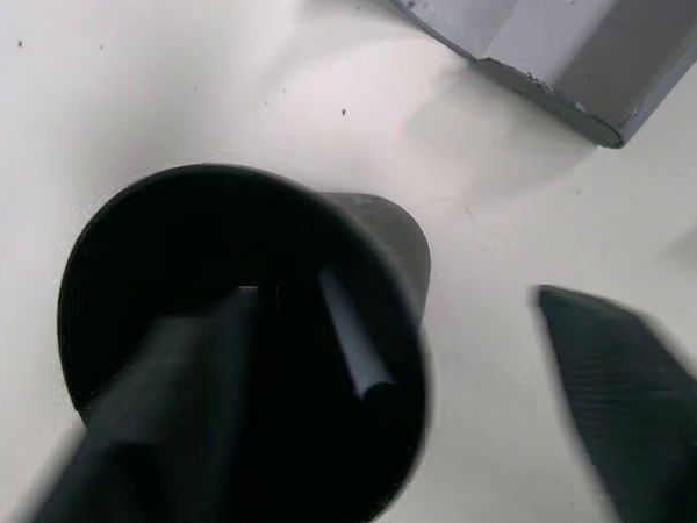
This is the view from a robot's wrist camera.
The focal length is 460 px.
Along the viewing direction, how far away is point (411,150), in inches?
Estimated at 7.7in.
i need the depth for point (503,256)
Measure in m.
It's roughly 0.193m from the lens.
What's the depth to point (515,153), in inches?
Estimated at 7.2in.
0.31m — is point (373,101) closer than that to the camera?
Yes
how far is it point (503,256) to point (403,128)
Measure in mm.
That's roughly 69mm.
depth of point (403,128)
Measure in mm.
195mm from the camera.
